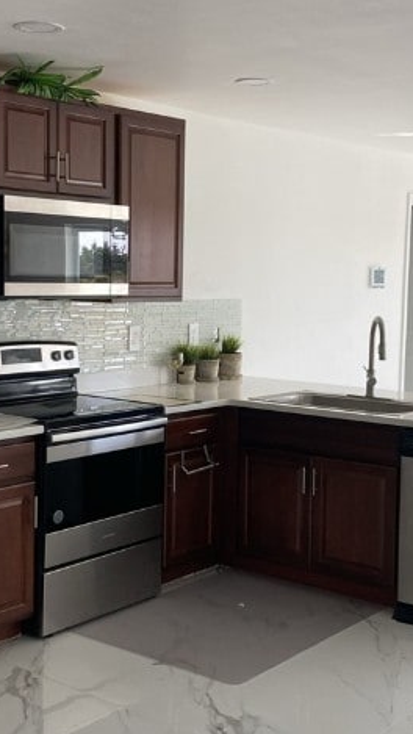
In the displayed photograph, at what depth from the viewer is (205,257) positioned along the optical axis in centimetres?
586

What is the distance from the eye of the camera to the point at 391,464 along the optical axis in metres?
4.45

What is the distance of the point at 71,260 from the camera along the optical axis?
4.47m

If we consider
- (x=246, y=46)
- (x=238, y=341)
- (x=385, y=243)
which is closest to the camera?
(x=246, y=46)

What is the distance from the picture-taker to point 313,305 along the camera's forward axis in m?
6.82

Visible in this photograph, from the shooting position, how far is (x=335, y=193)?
6.95 meters

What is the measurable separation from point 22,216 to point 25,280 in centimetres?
26

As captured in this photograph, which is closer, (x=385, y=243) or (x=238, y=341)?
(x=238, y=341)

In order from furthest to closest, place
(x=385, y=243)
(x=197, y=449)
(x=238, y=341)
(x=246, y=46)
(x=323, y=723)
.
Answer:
(x=385, y=243) → (x=238, y=341) → (x=197, y=449) → (x=246, y=46) → (x=323, y=723)

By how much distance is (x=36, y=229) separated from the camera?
4272 mm

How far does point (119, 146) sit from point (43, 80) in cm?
52

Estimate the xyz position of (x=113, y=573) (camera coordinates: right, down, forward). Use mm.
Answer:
(-386, 856, 4342)

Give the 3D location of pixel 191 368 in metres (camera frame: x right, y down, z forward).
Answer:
(-0.08, 0.01, 5.49)

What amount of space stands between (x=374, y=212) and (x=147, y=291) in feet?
9.36

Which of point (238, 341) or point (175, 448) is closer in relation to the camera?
point (175, 448)

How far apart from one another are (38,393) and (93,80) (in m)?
1.46

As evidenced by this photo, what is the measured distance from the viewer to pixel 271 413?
15.8 ft

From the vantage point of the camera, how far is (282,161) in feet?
21.1

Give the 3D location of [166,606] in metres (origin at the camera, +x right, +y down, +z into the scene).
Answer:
(-0.17, 1.03, 4.50)

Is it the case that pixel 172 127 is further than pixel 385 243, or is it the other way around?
pixel 385 243

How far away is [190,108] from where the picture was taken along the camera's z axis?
5.61m

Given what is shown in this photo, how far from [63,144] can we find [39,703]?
2253 mm

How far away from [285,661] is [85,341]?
1.89 meters
